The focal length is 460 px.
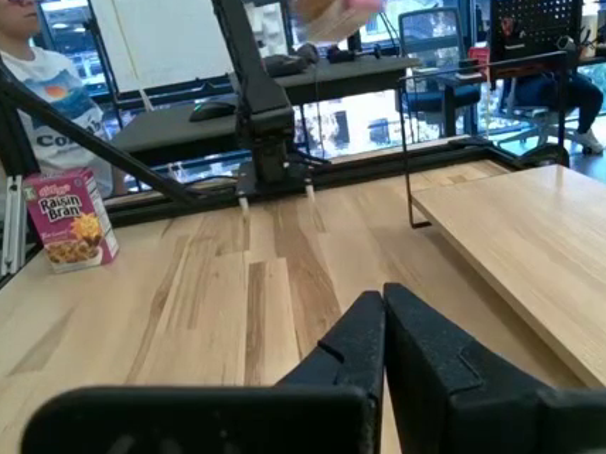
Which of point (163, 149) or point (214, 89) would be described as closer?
point (163, 149)

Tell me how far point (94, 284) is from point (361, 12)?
1.420 feet

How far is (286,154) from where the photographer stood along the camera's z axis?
772mm

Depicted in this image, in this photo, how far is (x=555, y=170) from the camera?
1.768ft

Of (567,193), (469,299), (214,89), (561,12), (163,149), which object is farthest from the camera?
(214,89)

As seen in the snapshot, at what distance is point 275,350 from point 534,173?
0.381 meters

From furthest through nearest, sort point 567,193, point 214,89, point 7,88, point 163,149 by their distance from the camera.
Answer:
1. point 214,89
2. point 163,149
3. point 7,88
4. point 567,193

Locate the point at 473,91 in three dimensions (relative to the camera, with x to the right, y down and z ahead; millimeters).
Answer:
(1222, -974, 3193)

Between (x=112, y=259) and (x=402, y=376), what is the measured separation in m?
0.613

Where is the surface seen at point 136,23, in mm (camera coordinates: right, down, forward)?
(-959, -1182, 2725)

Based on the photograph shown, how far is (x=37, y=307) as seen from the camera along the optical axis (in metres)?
0.541

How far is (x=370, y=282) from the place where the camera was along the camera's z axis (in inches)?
18.32

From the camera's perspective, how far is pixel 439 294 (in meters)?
0.422

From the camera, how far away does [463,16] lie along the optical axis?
3.340 metres

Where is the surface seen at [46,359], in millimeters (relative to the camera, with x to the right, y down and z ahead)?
(-235, 122, 440)

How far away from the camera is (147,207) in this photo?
2.536ft

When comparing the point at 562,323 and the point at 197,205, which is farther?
the point at 197,205

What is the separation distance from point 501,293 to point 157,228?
1.760 feet

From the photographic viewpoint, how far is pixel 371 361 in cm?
6.7

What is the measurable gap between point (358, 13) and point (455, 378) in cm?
40.5

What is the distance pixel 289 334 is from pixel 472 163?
0.515 metres

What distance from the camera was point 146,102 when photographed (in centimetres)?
288.8
